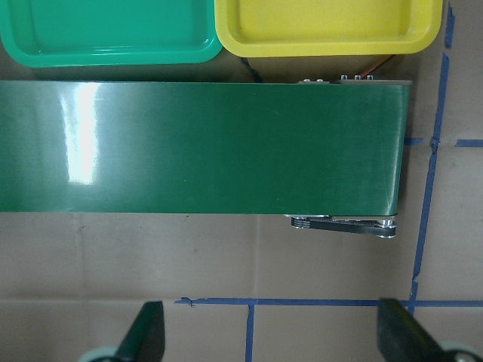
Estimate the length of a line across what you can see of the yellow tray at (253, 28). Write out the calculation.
True size ≈ 25.7 cm
Edges: (216, 28), (438, 28)
Apparent size = 438 - 216 = 222 px
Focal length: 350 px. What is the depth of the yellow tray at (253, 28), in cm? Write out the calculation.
Distance from the camera = focal length × true size / apparent size = 350 × 25.7 / 222 = 40.5 cm
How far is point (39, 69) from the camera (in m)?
0.433
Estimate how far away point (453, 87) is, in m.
0.447
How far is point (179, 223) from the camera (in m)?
0.484
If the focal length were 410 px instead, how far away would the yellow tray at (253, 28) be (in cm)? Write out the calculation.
Distance from the camera = focal length × true size / apparent size = 410 × 25.7 / 222 = 47.5 cm
